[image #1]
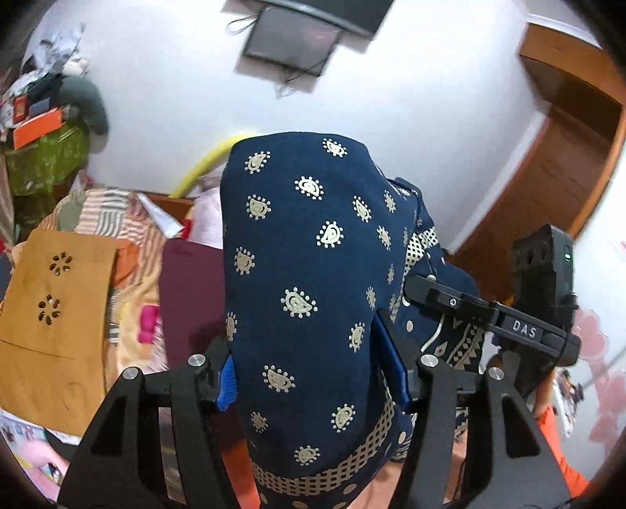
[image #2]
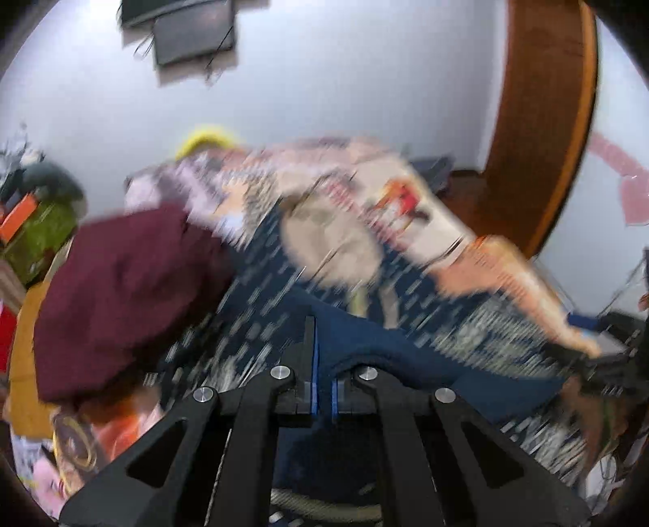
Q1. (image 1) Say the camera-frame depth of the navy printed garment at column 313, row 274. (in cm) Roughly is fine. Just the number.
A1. 10

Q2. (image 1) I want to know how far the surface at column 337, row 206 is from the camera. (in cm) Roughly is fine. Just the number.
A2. 10

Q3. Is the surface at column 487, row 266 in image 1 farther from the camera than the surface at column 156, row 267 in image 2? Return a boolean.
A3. True

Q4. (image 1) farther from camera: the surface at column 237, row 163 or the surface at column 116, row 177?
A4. surface at column 116, row 177

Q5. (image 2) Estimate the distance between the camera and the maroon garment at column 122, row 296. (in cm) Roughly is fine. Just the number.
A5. 17

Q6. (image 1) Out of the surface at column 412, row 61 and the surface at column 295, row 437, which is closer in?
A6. surface at column 295, row 437

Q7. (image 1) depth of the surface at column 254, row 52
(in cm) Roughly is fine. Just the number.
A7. 78

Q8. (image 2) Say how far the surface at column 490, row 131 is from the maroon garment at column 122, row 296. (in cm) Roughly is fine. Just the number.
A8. 233

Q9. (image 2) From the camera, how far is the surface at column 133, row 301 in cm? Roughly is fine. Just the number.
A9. 17

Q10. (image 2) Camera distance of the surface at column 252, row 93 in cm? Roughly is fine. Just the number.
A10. 101

